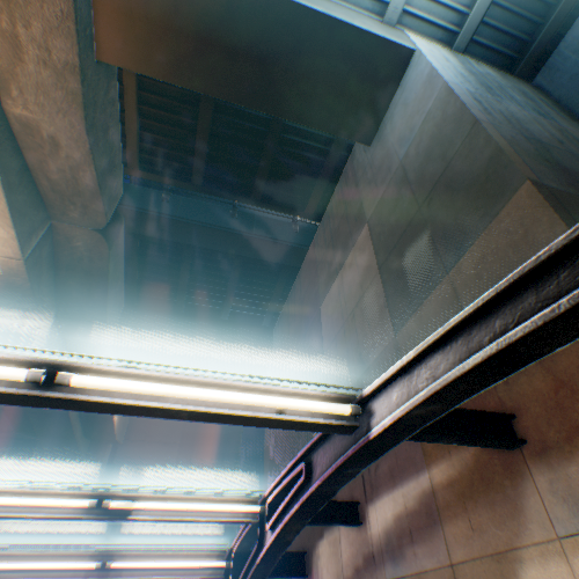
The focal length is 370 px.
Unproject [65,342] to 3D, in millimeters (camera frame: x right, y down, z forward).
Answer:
(-7496, 1762, 12935)

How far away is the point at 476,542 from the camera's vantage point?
3664mm

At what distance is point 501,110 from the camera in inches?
225

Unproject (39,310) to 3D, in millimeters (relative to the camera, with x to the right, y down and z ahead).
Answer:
(-6909, 586, 10730)

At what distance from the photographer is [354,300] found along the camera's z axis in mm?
7846

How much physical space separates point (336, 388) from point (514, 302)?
6.42 metres

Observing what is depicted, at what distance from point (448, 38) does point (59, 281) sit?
12.3 metres

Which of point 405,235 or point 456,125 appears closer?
point 456,125

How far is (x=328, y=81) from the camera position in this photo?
7.61m

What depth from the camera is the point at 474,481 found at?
383 centimetres

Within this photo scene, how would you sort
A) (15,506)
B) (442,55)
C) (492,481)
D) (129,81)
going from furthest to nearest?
(129,81)
(442,55)
(15,506)
(492,481)

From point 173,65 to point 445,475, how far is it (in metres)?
8.42

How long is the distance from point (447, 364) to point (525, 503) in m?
2.03

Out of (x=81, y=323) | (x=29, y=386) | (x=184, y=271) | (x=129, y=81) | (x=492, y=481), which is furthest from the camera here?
(x=184, y=271)

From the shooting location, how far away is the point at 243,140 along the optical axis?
34.0 feet

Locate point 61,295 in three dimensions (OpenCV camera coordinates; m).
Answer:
(-6.87, 0.18, 11.66)

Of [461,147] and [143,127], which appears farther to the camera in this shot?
[143,127]

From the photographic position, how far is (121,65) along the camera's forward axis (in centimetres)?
746

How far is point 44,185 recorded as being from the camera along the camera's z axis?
30.0ft

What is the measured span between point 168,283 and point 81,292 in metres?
3.30

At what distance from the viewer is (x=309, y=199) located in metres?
11.5

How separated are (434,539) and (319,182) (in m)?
9.07
